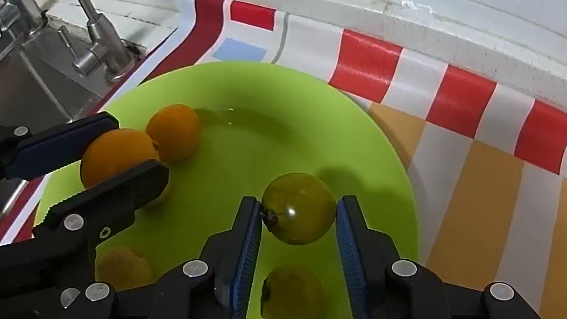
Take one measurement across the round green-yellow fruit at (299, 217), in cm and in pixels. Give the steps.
Real span ≈ 2.7 cm
Endpoints: (299, 172), (299, 245)
Span in pixels = 245 - 172 = 73 px
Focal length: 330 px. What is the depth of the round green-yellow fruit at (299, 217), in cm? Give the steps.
Distance = focal length * real span / span in pixels = 330 * 2.7 / 73 = 12.2 cm
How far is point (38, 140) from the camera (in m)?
0.11
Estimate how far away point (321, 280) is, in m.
0.14
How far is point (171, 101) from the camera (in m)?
0.20
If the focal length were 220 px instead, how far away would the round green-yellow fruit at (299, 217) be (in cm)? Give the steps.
Distance = focal length * real span / span in pixels = 220 * 2.7 / 73 = 8.1 cm
